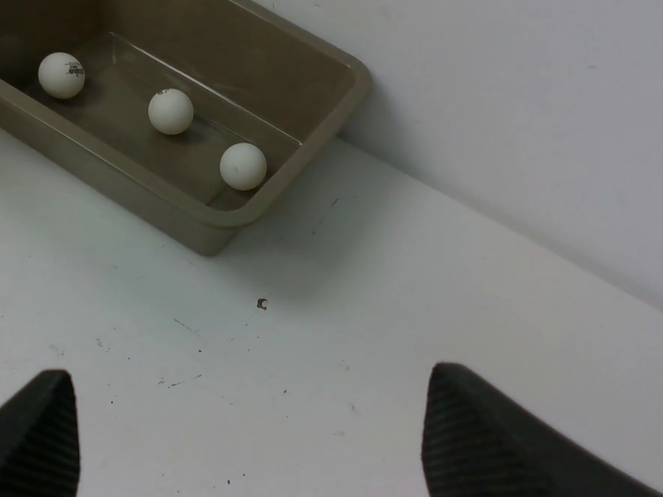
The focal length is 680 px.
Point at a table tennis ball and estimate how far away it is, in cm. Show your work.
Location: (171, 105)
Edges: (170, 88), (170, 134)
Apparent size = 134 - 88 = 46 px
Actual size ~ 3.9 cm
Depth = focal length * actual size / apparent size = 680 * 3.9 / 46 = 57.7 cm
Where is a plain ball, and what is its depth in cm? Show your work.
Location: (61, 67)
Edges: (37, 76), (84, 76)
Apparent size = 84 - 37 = 47 px
Actual size ~ 3.9 cm
Depth = focal length * actual size / apparent size = 680 * 3.9 / 47 = 56.4 cm
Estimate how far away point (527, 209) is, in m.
0.599
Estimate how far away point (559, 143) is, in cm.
54.1
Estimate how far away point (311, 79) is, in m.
0.599
